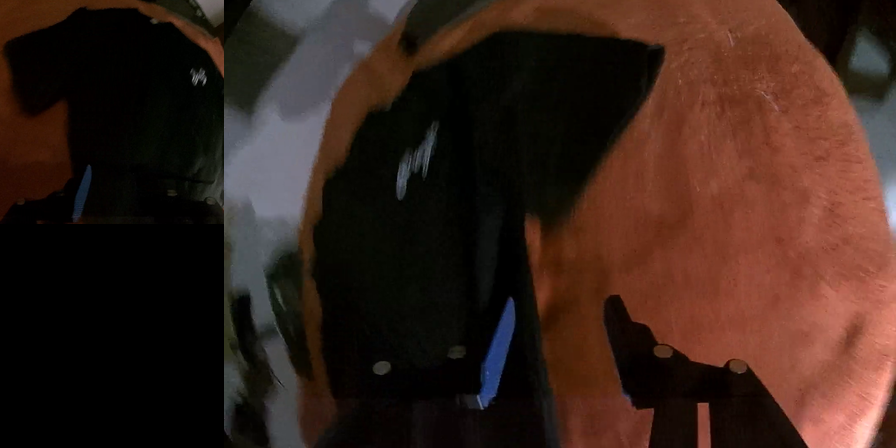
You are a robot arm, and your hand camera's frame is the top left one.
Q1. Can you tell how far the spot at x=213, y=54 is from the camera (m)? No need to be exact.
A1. 0.46 m.

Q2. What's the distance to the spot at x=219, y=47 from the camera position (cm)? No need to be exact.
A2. Somewhere near 55 cm.

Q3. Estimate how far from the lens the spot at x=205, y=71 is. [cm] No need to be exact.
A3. 37 cm, roughly.

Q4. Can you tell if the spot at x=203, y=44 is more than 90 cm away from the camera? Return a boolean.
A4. False

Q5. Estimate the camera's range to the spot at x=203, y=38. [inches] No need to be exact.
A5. About 19 in from the camera.

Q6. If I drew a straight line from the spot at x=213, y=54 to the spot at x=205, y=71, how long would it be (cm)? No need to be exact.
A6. Straight line: 22 cm.

